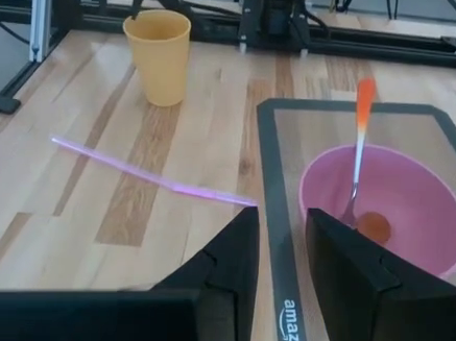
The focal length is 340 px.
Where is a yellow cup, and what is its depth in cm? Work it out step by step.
Position in the image: (159, 29)
Edge pixels: (157, 9), (157, 104)
Span in the image = 104 − 9 = 95 px
Real span ≈ 12.2 cm
Depth = focal length × real span / span in the image = 340 × 12.2 / 95 = 43.7 cm
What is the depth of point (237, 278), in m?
0.062
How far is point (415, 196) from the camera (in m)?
0.342
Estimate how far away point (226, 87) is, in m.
0.519
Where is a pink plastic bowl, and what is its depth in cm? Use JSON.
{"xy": [404, 192], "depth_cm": 35.1}
